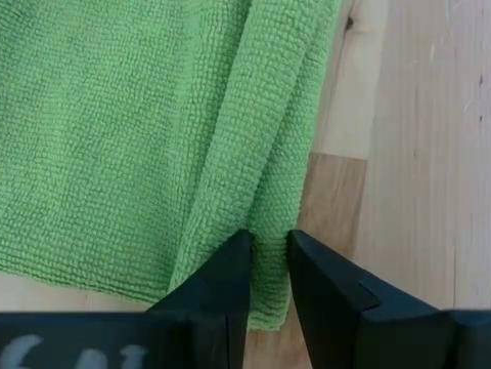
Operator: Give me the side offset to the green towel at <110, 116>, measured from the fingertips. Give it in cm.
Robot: left: 5.6cm
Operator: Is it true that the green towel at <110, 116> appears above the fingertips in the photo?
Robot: yes
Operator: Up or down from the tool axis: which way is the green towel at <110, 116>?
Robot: up
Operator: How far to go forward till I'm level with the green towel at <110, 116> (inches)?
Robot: approx. 1.1in
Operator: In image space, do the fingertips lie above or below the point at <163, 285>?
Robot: above
